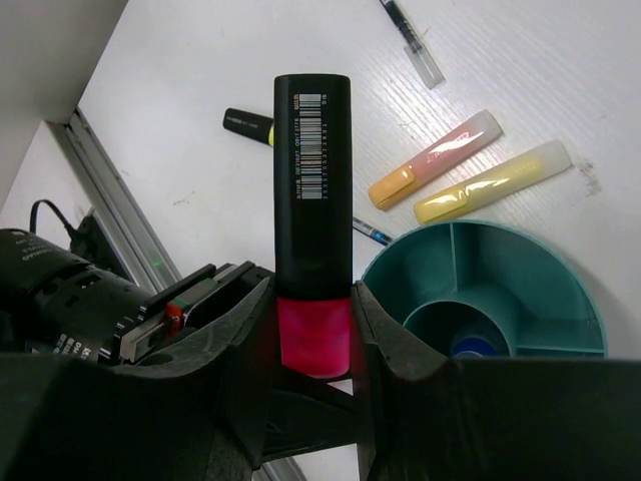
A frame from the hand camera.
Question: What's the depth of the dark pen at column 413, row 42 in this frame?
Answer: Looks like 33.2 cm.

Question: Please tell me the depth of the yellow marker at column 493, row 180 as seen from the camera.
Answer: 30.2 cm, roughly.

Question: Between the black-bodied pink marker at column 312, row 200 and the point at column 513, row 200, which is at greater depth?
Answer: It would be the point at column 513, row 200.

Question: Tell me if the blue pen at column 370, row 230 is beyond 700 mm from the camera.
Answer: no

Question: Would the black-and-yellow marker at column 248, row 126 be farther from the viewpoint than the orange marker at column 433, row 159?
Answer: yes

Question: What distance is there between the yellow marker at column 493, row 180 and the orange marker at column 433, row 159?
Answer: Estimated: 5.0 cm.

